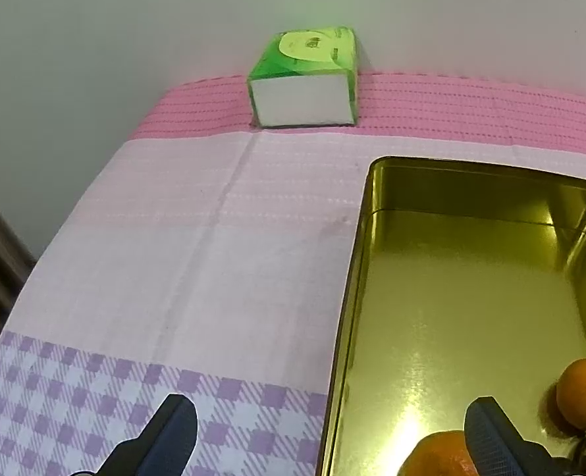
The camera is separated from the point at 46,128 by 24 in.
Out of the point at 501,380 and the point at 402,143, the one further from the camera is the point at 402,143.
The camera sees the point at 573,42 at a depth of 14 in.
